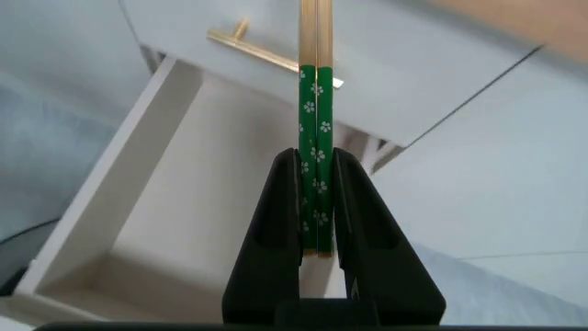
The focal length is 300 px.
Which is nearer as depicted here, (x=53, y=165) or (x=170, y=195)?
(x=170, y=195)

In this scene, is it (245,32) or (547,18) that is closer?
(547,18)

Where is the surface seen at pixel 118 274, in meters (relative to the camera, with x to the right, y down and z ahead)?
(-0.290, 0.184, 0.496)

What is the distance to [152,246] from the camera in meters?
0.516

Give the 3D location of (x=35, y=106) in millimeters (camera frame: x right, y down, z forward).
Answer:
(-759, -170, 880)

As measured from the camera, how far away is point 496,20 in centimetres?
21.5

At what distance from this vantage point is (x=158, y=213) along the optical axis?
53.2cm

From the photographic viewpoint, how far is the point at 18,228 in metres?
0.790

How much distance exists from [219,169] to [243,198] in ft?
0.238

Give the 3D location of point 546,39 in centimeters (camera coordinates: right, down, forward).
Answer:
(18.4, -9.0, 21.5)

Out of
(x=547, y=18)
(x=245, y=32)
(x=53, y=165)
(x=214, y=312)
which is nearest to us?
(x=547, y=18)

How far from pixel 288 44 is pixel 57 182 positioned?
84.7cm

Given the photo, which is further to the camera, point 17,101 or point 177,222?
point 17,101

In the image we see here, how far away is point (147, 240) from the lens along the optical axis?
1.699 ft

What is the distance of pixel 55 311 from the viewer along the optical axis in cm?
37.0

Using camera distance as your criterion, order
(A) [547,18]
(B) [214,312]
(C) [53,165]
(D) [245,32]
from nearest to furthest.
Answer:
(A) [547,18], (D) [245,32], (B) [214,312], (C) [53,165]

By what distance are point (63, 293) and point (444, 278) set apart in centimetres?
93.0

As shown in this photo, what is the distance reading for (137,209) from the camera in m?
0.530

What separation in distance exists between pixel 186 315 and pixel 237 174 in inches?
10.02

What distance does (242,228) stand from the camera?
1.774ft

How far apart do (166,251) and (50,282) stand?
0.524 feet

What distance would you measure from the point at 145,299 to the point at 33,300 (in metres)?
0.157

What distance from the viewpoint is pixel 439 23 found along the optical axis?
0.794 ft
